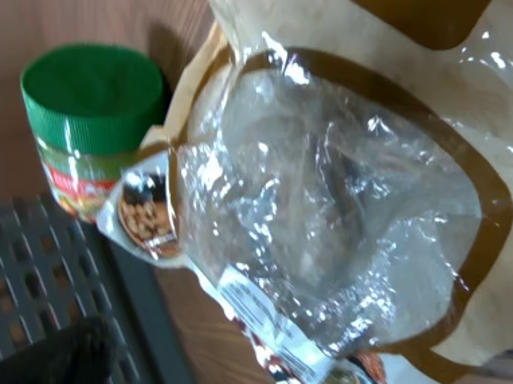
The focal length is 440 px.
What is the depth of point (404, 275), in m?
0.103
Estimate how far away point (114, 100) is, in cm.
21.3
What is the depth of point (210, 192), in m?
0.143
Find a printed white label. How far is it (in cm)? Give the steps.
Location: (270, 325)
Edges: (221, 277), (324, 377)
Size in the image = sqrt((324 - 221)**2 + (377 - 277)**2) = 144 px
Actual size ~ 4.9 cm
Depth = focal length * actual size / size in the image = 440 * 4.9 / 144 = 15.0 cm
